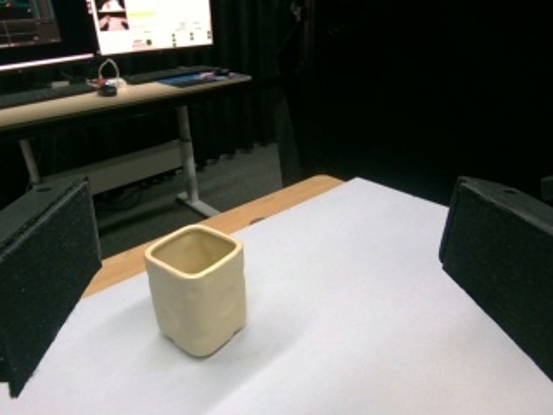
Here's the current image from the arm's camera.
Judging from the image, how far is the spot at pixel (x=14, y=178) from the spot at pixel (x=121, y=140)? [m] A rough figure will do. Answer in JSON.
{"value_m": 0.6}

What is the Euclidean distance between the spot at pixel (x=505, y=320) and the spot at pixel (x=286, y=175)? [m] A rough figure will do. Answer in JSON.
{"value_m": 1.8}

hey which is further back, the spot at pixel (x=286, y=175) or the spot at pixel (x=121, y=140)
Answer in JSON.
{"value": "spot at pixel (x=121, y=140)"}

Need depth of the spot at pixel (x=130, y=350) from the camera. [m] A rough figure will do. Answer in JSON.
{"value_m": 0.4}

